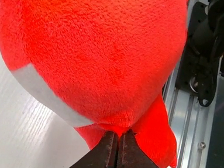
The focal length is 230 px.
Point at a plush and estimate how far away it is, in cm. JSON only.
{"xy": [93, 44], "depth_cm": 10.2}
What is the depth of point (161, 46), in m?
0.116
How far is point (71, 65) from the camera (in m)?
0.103
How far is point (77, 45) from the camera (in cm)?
10.1
